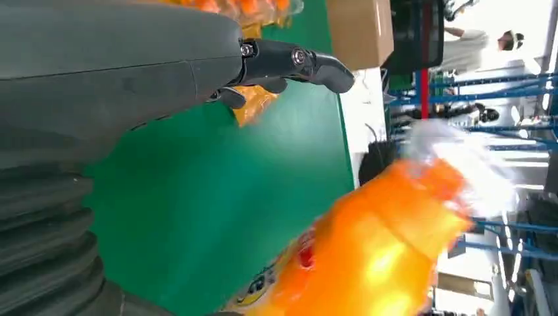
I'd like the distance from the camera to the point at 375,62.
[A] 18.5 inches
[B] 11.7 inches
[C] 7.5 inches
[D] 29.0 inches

D

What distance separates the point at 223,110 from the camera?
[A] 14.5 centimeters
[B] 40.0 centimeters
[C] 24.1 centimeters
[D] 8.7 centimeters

B

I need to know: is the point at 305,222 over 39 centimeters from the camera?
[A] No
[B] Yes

B

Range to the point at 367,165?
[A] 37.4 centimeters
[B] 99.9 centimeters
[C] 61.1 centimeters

B

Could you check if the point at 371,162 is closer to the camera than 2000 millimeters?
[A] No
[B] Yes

B

